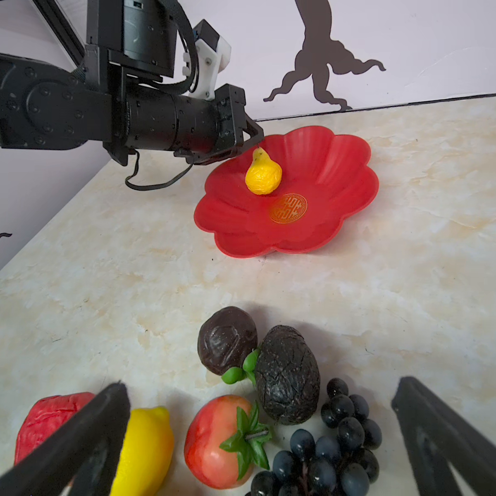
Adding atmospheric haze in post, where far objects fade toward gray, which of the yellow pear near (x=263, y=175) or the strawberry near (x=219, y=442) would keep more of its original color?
the strawberry
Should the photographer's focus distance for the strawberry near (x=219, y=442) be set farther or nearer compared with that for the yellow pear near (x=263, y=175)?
nearer
